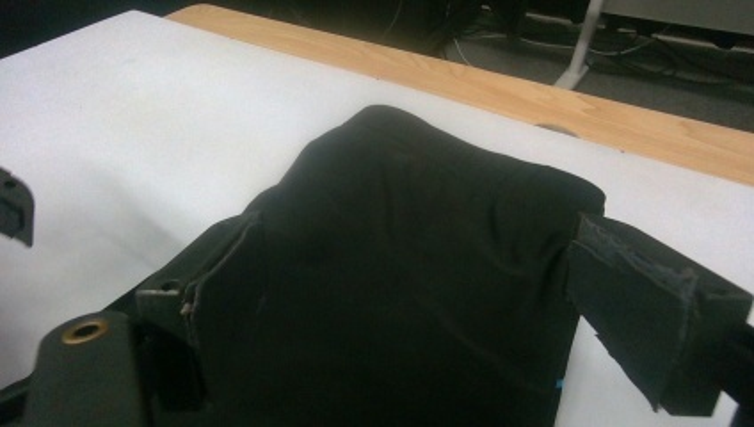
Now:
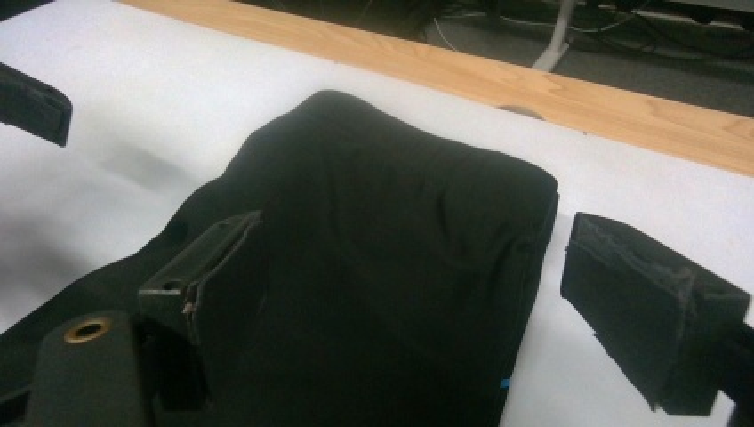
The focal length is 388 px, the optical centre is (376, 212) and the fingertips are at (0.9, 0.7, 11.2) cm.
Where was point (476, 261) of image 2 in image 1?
[527, 267]
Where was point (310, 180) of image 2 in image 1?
[365, 189]
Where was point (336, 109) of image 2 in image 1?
[389, 122]
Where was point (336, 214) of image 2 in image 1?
[391, 221]
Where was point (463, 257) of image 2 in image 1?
[514, 263]
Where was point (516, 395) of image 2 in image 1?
[571, 397]
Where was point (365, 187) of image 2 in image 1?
[418, 196]
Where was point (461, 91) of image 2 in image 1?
[497, 109]
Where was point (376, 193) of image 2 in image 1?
[428, 202]
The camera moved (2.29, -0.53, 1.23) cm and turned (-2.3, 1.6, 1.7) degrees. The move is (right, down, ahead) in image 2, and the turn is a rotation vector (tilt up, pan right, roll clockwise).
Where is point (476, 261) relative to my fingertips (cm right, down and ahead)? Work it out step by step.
Same point in image 1: (527, 267)
Lens distortion: small
Without the rotation = (527, 267) rotated by (2.3, -1.6, -1.7) degrees = (515, 246)
Disparity in x = 515 - 476 = 39 px
Pixels from centre = 515 - 376 = 139 px
Depth = (focal length * move right - pixels from centre * move ahead) / disparity = (388 * 2.29 - 139 * 1.23) / 39 = (888.52 - 170.97) / 39 = 717.55 / 39 = 18.4 cm
Right of the camera = (x - centre x) * depth / focal length = (476 - 376) * 18.4 / 388 = 4.7 cm
Down from the camera = (y - centre y) * depth / focal length = (261 - 212) * 18.4 / 388 = 2.3 cm
Offset = (right, down, depth) - fingertips = (4.7, 2.3, 18.4) - (0.9, 0.7, 11.2) = (3.8, 1.6, 7.2) cm
Between the fingers? no
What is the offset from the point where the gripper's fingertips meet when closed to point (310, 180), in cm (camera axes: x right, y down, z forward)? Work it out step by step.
Same point in image 1: (365, 189)
Lens distortion: small
Without the rotation = (365, 189) rotated by (2.3, -1.6, -1.7) degrees = (353, 174)
Disparity in x = 353 - 310 = 43 px
Pixels from centre = 353 - 376 = -23 px
Depth = (focal length * move right - pixels from centre * move ahead) / disparity = (388 * 2.29 - (-23) * 1.23) / 43 = (888.52 - (-28.29)) / 43 = 916.81 / 43 = 21.3 cm
Right of the camera = (x - centre x) * depth / focal length = (310 - 376) * 21.3 / 388 = -3.6 cm
Down from the camera = (y - centre y) * depth / focal length = (180 - 212) * 21.3 / 388 = -1.8 cm
Offset = (right, down, depth) - fingertips = (-3.6, -1.8, 21.3) - (0.9, 0.7, 11.2) = (-4.5, -2.5, 10.1) cm
Between the fingers? no
